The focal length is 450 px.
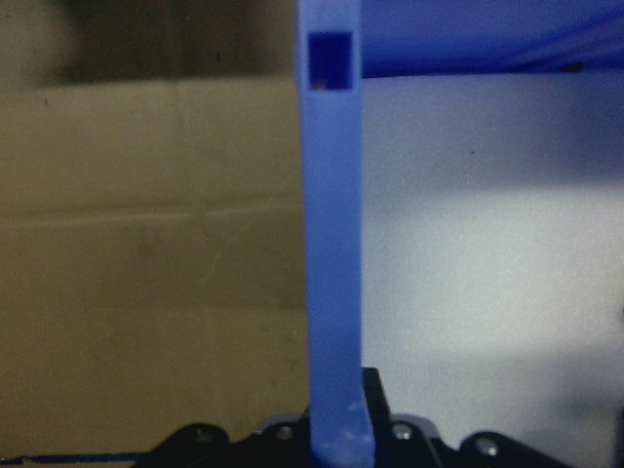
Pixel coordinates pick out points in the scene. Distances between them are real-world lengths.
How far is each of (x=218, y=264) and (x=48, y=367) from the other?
18.8 cm

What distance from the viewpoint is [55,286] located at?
0.388 meters

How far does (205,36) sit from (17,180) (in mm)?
195

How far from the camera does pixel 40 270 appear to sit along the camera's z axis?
386mm

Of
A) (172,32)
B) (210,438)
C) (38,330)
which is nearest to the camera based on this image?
(210,438)

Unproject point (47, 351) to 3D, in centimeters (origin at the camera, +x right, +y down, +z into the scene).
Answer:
(-24.1, 10.6, 40.3)

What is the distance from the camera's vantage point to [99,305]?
392 millimetres

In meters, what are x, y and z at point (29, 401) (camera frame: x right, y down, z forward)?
(-0.265, 0.155, 0.415)

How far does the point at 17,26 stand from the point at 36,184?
12.1 centimetres

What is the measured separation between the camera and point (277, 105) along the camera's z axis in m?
0.351

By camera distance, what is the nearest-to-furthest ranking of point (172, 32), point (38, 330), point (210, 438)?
point (210, 438) < point (172, 32) < point (38, 330)

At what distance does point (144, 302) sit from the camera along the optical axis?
0.390m

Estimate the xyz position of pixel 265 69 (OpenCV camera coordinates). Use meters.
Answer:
(-0.038, -0.125, 0.345)

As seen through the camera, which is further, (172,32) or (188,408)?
(188,408)

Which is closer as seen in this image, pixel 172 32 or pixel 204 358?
pixel 172 32

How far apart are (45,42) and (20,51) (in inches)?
0.82

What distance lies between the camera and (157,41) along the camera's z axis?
1.122 ft

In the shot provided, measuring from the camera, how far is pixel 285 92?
348mm

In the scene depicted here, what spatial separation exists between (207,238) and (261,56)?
15.1 cm

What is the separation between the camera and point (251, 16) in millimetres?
336

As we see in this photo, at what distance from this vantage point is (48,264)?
0.384m

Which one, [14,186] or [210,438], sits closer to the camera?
[210,438]

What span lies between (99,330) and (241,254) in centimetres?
14.5
